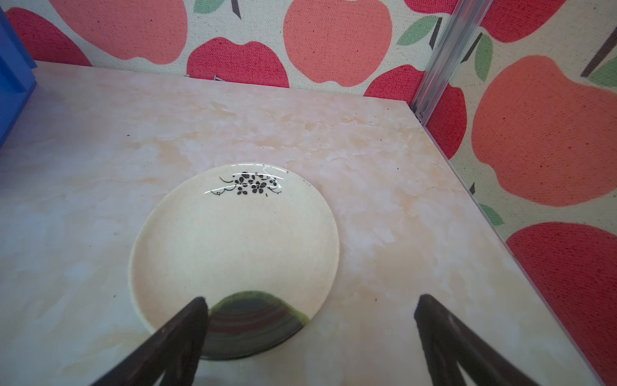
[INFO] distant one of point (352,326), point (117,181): Point (117,181).
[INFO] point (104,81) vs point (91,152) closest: Point (91,152).
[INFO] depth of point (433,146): 0.322 m.
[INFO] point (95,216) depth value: 0.180 m.
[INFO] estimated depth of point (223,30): 0.354 m.
